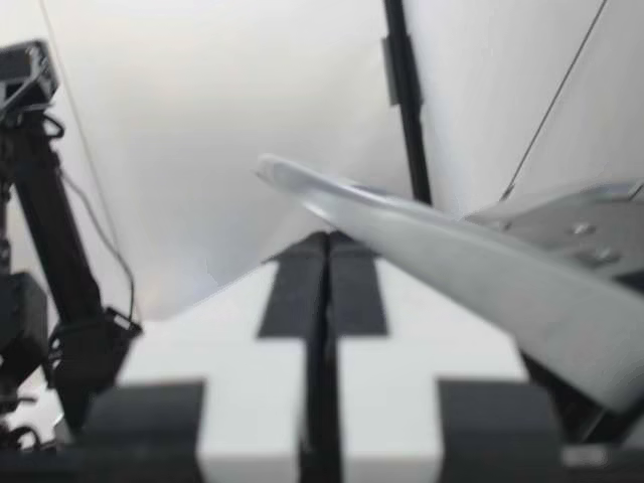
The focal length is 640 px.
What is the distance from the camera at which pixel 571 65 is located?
50.1 cm

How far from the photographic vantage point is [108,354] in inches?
23.42

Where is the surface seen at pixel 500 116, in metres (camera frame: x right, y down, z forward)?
(0.172, -0.128, 0.610)

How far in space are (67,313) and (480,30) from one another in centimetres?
47.6

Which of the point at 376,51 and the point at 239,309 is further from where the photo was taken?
the point at 376,51

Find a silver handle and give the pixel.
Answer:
(453, 262)

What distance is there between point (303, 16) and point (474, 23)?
256 mm

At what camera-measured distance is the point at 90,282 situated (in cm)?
60.8

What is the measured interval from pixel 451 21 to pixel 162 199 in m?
0.486

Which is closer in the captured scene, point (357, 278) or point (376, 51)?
point (357, 278)

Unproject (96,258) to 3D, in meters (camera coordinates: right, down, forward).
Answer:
(-0.344, 0.012, 0.989)

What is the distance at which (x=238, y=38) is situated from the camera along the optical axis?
83.1cm

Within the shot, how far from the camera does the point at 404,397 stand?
0.202ft

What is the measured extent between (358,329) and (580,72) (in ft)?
1.593

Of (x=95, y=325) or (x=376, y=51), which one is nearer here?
(x=95, y=325)

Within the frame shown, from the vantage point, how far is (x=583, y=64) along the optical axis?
19.24 inches

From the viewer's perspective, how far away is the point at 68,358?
592 mm

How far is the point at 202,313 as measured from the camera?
0.079 m
